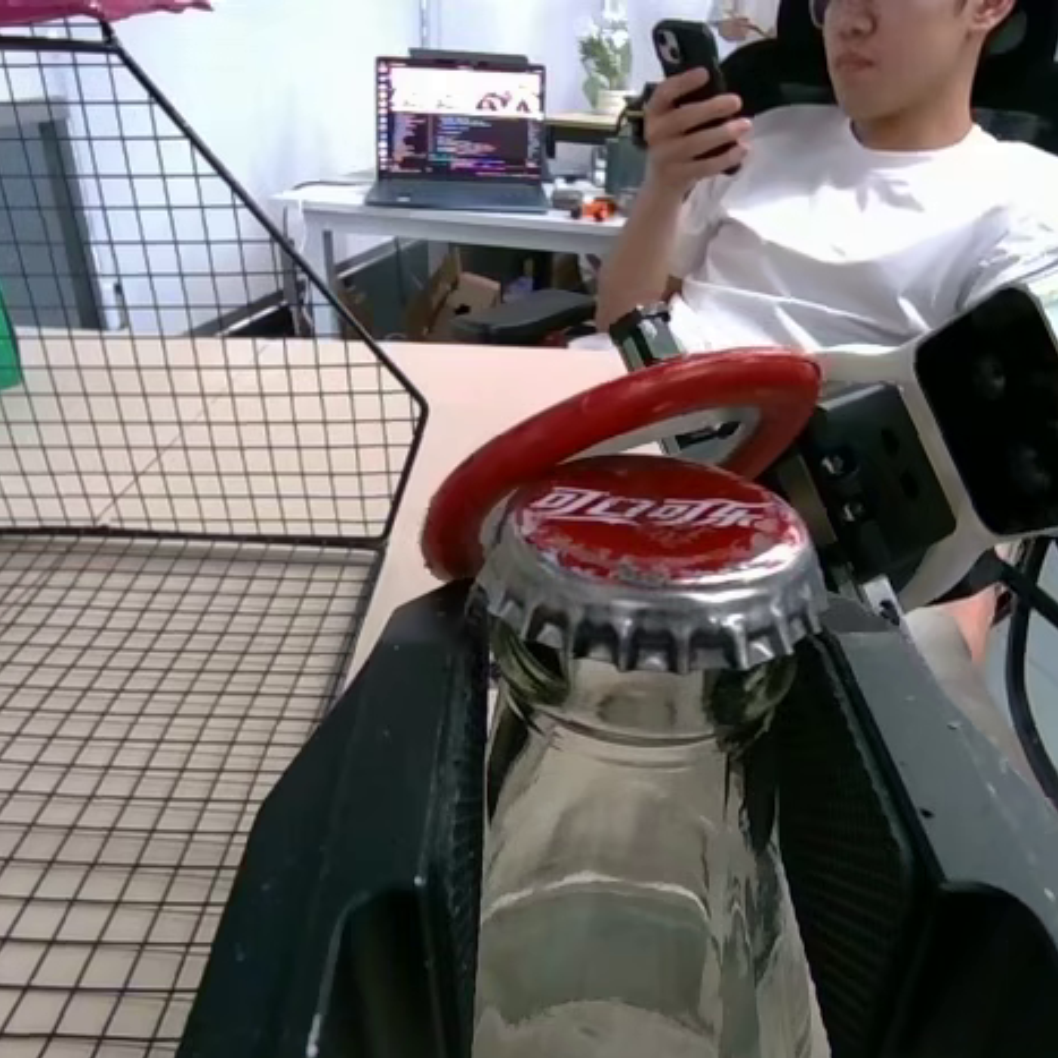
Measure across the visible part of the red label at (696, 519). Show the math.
Physical span ~ 2.6 cm
Edge pixels: (513, 519), (798, 519)
Span in pixels = 798 - 513 = 285 px
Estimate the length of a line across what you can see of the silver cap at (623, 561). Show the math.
Physical span ~ 2.8 cm
Edge pixels: (489, 555), (819, 572)
Span in pixels = sqrt((819 - 489)**2 + (572 - 555)**2) = 330 px
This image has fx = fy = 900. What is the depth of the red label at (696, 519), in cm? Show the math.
Distance from the camera = focal length * physical span / span in pixels = 900 * 2.6 / 285 = 8.2 cm
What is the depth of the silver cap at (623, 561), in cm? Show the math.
Distance from the camera = focal length * physical span / span in pixels = 900 * 2.8 / 330 = 7.6 cm
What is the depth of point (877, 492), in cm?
17.6
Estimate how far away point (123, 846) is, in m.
0.27
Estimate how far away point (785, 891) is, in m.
0.08
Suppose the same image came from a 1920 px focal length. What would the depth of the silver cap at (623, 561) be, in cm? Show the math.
Distance from the camera = focal length * physical span / span in pixels = 1920 * 2.8 / 330 = 16.3 cm
